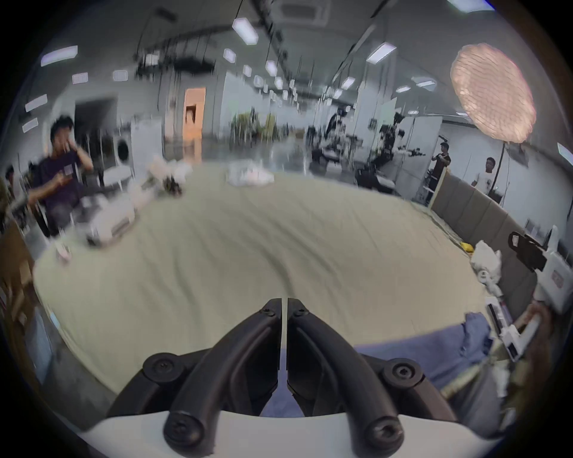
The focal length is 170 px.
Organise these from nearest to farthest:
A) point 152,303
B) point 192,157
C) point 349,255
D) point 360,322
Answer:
point 152,303
point 360,322
point 349,255
point 192,157

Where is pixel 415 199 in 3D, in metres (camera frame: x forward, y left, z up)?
(2.448, -2.321, 0.538)

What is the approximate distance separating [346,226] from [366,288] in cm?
25.9

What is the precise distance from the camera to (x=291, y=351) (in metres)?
0.085

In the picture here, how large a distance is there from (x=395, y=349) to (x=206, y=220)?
1.819 feet

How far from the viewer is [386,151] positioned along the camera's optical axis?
2.262 metres

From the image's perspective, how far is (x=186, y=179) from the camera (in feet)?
2.300

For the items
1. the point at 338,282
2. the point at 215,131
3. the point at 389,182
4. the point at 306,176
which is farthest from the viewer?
the point at 215,131

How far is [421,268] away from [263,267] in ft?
1.655

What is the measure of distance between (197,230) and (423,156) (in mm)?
3393

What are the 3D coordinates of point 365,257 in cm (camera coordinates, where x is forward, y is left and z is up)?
(43.5, -21.9, -7.8)

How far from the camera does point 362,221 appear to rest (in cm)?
61.6

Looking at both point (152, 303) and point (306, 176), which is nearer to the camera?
point (152, 303)

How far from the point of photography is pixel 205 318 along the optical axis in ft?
0.749

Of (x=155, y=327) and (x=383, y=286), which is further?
(x=383, y=286)

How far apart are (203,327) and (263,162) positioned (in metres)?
3.572

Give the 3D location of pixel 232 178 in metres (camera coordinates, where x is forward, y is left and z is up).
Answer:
(0.747, 0.258, 0.242)

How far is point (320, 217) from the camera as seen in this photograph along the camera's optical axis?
57.7 cm

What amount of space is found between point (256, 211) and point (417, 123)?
3.790 meters

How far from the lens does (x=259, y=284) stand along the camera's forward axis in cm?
31.0

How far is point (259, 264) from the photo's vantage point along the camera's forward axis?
352mm

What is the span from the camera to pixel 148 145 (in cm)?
158.0

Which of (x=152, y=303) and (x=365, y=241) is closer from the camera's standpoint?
(x=152, y=303)
